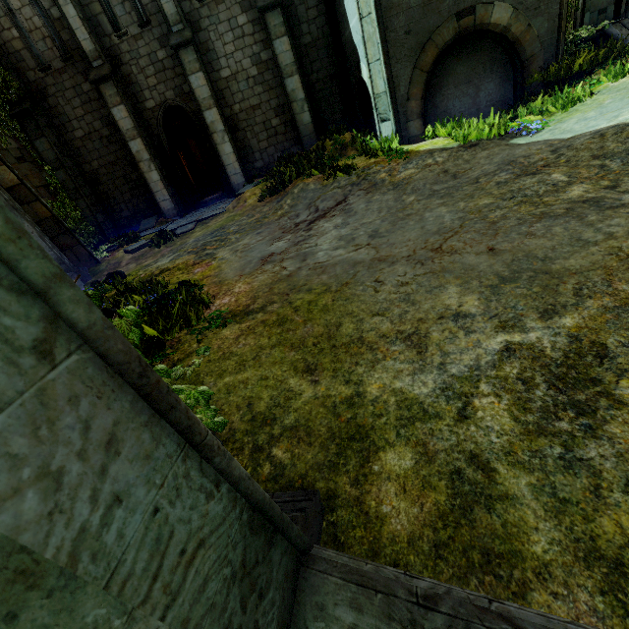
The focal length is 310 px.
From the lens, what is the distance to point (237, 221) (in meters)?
9.23

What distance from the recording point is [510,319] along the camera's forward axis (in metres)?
2.59

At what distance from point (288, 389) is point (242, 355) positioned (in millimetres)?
778

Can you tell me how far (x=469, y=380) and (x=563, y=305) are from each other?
106cm

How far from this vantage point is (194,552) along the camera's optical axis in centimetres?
85

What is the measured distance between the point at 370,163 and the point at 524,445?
7477mm

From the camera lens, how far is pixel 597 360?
2078mm

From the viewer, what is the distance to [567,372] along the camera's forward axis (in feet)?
6.81

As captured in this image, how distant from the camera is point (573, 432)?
1.79 meters

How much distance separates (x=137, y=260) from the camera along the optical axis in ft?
33.3

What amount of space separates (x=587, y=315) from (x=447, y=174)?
4.60 metres

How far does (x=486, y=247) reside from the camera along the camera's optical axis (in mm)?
3477

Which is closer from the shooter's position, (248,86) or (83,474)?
(83,474)

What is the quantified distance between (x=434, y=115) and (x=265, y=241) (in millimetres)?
6515

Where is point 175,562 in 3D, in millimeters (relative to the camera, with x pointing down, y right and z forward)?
(620, -348, 786)

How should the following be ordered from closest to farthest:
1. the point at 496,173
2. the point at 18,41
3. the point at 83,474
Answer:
the point at 83,474 < the point at 496,173 < the point at 18,41

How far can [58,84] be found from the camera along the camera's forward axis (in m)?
11.9

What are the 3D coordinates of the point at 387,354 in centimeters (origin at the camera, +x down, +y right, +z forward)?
(35, 64, 275)

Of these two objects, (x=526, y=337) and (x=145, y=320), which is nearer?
(x=526, y=337)

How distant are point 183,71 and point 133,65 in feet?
7.23

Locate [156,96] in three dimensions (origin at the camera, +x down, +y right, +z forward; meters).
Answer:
(-8.41, -6.09, 12.15)

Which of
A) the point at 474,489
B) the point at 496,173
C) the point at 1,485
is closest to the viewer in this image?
the point at 1,485
